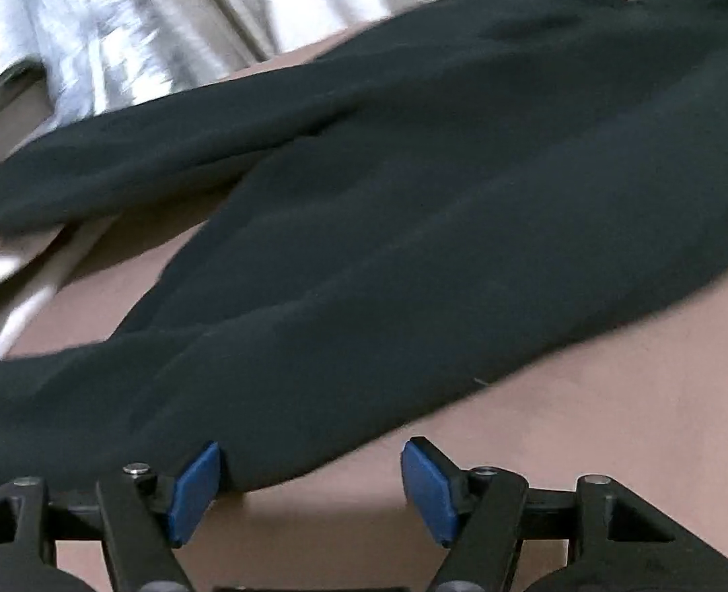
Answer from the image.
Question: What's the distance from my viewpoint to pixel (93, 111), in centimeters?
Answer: 108.2 cm

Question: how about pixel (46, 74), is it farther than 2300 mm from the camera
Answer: no

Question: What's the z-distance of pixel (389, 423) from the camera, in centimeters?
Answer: 16.7 cm

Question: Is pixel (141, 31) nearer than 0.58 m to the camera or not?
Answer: no

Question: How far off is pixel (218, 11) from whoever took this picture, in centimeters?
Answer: 119.4 cm

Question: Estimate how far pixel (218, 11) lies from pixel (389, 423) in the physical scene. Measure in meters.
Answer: 1.374 m

